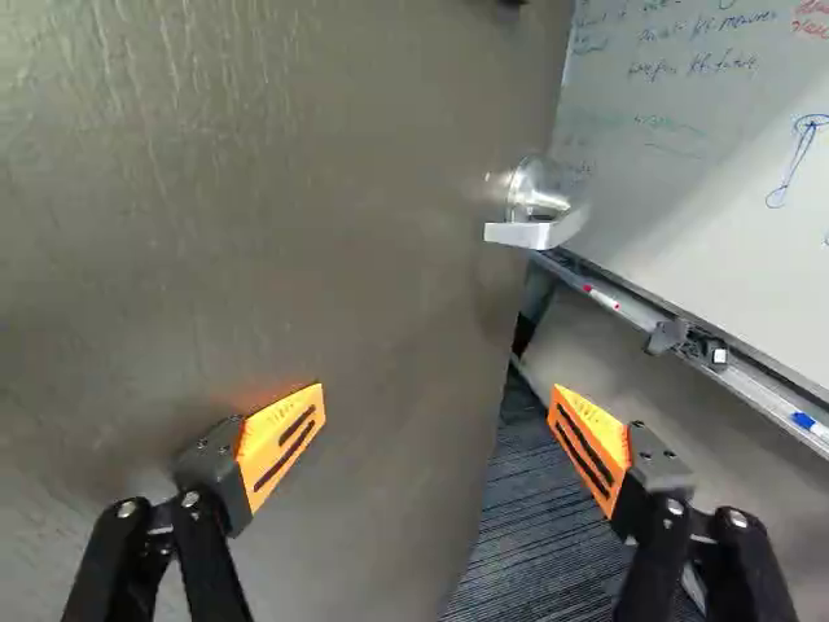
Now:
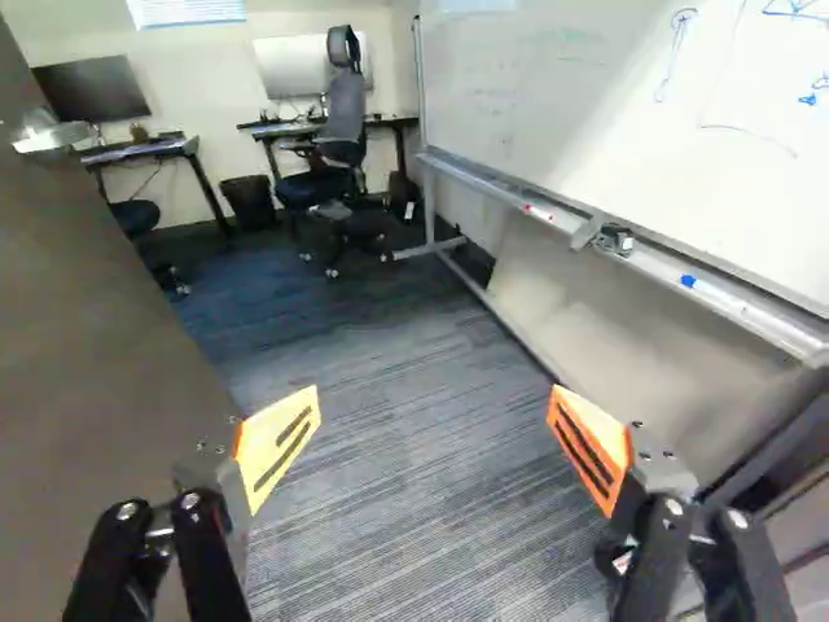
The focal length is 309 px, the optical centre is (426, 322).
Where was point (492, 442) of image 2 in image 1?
[525, 553]
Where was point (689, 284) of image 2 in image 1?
[805, 425]
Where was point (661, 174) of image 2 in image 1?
[770, 286]
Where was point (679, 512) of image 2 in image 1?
on the gripper
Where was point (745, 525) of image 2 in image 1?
on the gripper
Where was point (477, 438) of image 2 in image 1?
[507, 544]
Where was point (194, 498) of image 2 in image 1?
on the gripper
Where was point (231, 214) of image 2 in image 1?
hidden
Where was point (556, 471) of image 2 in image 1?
[601, 604]
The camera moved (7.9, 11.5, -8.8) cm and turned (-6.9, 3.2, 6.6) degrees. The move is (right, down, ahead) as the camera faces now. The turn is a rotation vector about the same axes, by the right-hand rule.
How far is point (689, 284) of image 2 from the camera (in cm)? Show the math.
Same point in image 1: (805, 425)
Lens distortion: too large to triangulate
Depth by eye ≈ 62.4 cm
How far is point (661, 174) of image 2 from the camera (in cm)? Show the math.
Same point in image 1: (770, 286)
Lens distortion: too large to triangulate
Depth by eye ≈ 64.9 cm
